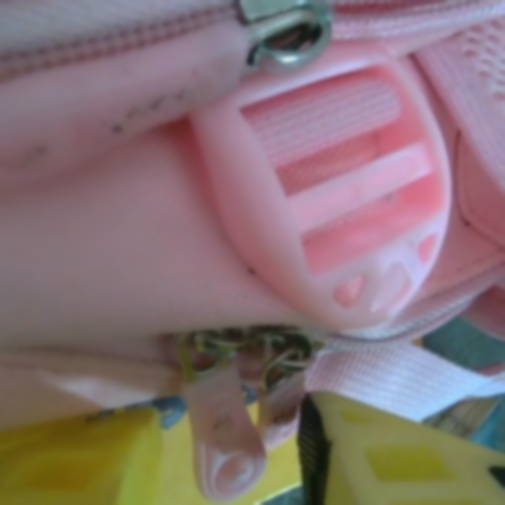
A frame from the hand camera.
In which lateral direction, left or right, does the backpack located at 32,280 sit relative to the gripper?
Left.

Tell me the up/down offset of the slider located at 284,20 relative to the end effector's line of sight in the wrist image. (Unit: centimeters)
Up by 7.2 cm.

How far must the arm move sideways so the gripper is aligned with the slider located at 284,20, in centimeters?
Right by 0.6 cm.

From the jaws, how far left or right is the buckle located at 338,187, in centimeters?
Right by 1.5 cm.

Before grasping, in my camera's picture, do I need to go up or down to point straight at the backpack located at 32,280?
Up.

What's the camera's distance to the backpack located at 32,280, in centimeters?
5.9 cm.

